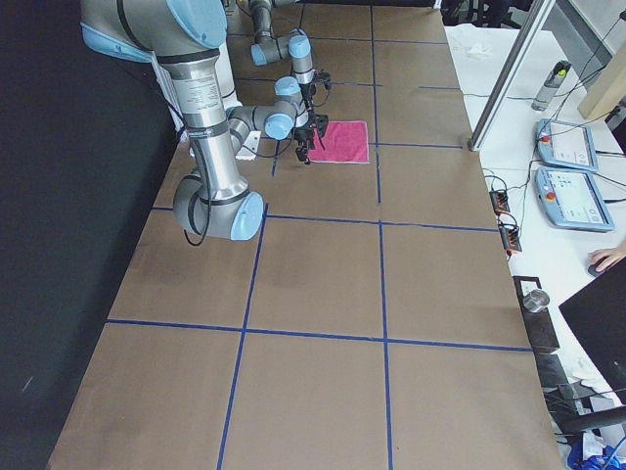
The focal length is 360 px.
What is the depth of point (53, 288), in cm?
94.0
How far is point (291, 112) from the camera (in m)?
1.092
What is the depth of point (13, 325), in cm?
80.9
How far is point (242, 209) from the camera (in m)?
0.806
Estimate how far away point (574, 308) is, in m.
0.962
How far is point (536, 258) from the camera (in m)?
1.274
